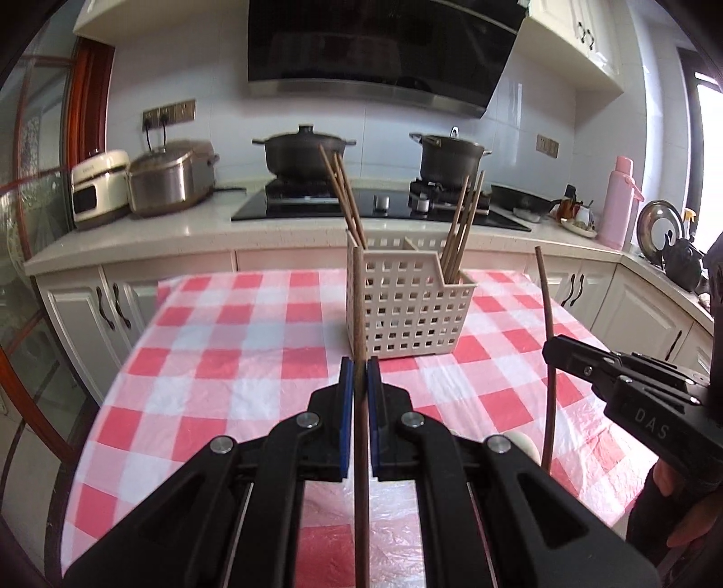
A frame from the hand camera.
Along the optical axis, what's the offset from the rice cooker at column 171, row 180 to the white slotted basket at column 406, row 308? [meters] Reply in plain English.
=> Just about -0.276 metres.
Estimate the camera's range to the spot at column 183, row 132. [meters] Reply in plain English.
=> It's roughly 0.791 metres from the lens.
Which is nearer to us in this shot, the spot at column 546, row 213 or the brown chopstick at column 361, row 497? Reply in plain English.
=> It's the brown chopstick at column 361, row 497.
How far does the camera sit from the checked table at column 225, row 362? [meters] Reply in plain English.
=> Around 0.320 metres.
